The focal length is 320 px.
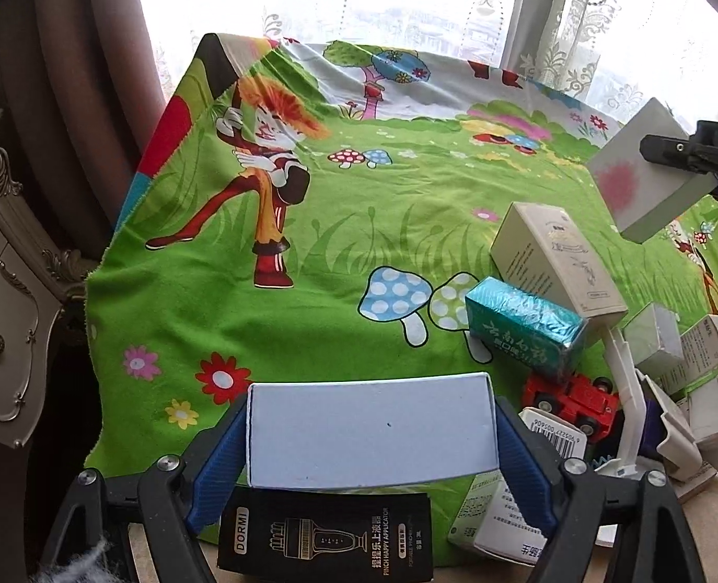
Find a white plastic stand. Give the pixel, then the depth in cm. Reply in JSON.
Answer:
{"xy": [626, 397], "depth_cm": 11.9}

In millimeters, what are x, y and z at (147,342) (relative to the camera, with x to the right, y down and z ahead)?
(-114, 26, 145)

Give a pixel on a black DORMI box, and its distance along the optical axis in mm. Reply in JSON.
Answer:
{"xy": [326, 536], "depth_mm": 93}

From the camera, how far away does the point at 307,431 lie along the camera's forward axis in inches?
3.66

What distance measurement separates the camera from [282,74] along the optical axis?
32.2 cm

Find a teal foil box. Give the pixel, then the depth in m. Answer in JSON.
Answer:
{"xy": [524, 326], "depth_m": 0.145}

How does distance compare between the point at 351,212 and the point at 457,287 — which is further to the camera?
the point at 351,212

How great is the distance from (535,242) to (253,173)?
21.3cm

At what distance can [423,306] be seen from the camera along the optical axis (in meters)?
0.201

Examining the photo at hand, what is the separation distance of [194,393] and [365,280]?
0.128 meters

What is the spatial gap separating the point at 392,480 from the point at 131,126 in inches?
20.07

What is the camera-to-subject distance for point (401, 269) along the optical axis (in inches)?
8.75

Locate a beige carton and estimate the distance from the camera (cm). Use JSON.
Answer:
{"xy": [554, 257], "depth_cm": 16.6}

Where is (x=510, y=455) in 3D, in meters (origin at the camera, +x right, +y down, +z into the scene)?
(0.046, 0.049, 0.081)

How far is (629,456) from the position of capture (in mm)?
104

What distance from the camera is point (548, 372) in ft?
0.456

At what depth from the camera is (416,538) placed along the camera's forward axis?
0.305ft

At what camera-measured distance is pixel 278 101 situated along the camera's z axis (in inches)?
12.09

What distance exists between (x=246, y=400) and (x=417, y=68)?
0.543 metres

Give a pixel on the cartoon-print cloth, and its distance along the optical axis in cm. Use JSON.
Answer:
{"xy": [323, 240], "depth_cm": 23.7}

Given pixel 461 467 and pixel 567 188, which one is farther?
pixel 567 188

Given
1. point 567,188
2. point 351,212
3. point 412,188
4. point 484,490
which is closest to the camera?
point 484,490

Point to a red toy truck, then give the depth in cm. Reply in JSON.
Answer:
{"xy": [572, 400], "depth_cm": 13.2}
